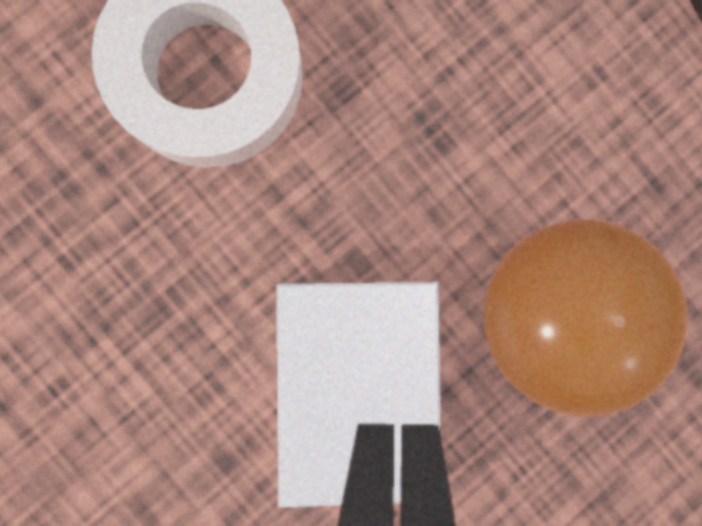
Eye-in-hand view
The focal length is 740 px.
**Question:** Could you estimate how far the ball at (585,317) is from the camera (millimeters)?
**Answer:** 183

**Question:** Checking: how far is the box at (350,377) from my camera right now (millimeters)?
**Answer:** 211

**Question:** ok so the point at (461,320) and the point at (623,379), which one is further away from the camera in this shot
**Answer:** point at (461,320)

